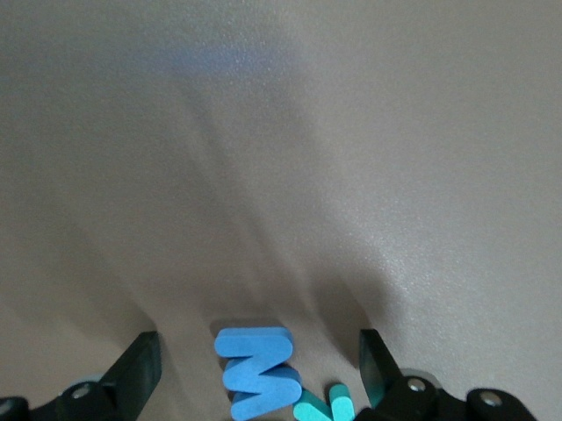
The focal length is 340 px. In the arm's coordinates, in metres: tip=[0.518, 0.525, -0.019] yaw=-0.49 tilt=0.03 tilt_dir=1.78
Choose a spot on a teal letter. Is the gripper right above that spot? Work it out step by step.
Teal letter: at (325, 405)
Going straight down, the gripper lands at: (260, 335)
Gap right in the picture: about 0.029 m
Gap up in the picture: about -0.024 m
Picture right, in the arm's axes = (cos(yaw), sin(yaw)) = (cos(-0.49), sin(-0.49)) = (0.882, -0.471)
Picture up, in the arm's axes = (-sin(yaw), cos(yaw)) = (0.471, 0.882)
Move = gap right * picture right + gap up * picture up = 0.029 * (0.882, -0.471) + (-0.024) * (0.471, 0.882) = (0.014, -0.035) m
New position = tip + move = (0.518, 0.525) + (0.014, -0.035) = (0.532, 0.490) m
Length of the move = sqrt(0.014^2 + (-0.035)^2) = 0.038 m
Lined up (within 0.02 m)? 0.038 >= 0.02, so no
